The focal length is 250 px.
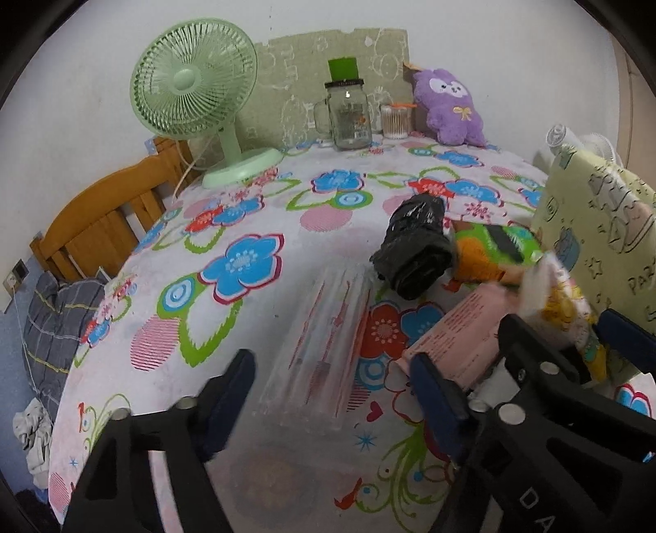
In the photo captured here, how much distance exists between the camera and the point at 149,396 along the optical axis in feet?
0.429

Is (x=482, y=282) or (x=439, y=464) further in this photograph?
(x=482, y=282)

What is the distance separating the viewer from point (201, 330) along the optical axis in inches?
6.59

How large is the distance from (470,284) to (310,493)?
16.1 centimetres

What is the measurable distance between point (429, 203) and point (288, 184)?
22.2 cm

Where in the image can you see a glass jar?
(349, 115)

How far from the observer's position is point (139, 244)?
12.01 inches

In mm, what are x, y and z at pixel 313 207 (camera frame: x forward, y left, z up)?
(270, 19, 87)

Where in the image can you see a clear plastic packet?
[324,340]

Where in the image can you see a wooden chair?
(94, 230)

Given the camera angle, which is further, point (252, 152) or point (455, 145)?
point (252, 152)

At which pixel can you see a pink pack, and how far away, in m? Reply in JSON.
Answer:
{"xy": [455, 340], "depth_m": 0.121}

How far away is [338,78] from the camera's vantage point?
1.094ft

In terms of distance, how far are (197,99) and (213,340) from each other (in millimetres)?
348

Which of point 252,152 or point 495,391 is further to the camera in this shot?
point 252,152

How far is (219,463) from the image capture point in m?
0.099

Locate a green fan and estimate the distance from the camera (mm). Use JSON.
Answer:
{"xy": [197, 94], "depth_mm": 250}

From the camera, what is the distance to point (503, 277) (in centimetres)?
14.2

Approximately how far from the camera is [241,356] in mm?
98

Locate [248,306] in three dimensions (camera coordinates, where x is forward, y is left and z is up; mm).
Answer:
(177, 60, -14)

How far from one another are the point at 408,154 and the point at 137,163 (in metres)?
0.645

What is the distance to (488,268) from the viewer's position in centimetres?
14.3

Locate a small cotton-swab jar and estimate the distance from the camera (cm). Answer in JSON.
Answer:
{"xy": [396, 121], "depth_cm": 43.4}
